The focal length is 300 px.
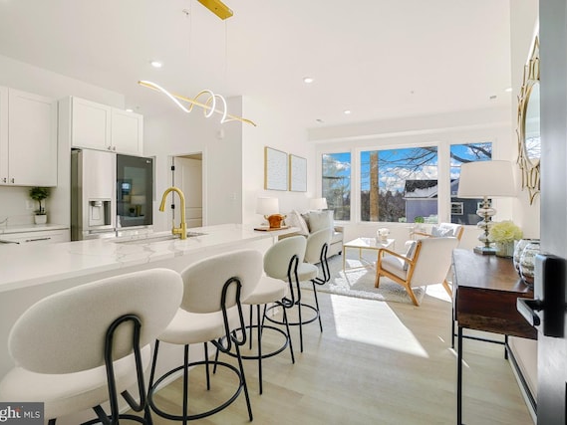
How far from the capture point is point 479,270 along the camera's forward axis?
1548 millimetres

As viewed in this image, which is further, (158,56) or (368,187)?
(368,187)

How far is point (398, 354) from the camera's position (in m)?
2.20

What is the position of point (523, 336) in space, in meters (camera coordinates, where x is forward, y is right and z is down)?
(1.21, 1.01, 0.52)

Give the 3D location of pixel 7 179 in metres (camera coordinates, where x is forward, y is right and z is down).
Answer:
(3.22, -2.89, -0.34)

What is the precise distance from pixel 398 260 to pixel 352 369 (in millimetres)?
1975

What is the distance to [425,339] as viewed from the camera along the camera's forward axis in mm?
2417

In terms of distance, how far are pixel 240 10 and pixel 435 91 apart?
3180 millimetres

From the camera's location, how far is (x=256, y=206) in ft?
15.7

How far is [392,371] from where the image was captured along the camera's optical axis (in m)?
1.99

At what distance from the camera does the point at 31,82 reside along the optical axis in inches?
141

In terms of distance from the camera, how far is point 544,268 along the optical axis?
1.80ft

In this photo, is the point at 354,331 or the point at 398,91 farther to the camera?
the point at 398,91

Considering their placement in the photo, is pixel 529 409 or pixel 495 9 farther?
pixel 495 9

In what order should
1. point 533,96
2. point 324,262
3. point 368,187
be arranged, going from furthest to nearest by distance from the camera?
point 368,187
point 324,262
point 533,96

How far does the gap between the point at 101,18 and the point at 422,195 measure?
5.89 meters

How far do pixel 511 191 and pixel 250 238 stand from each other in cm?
179

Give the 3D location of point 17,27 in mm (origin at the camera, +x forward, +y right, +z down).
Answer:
(2843, -2462, -1718)

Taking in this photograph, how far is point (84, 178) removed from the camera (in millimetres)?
3452

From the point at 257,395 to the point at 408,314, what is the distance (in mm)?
1852

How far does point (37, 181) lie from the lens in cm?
345

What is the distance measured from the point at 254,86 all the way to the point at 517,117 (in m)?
3.30

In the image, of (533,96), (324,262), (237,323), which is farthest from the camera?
(324,262)
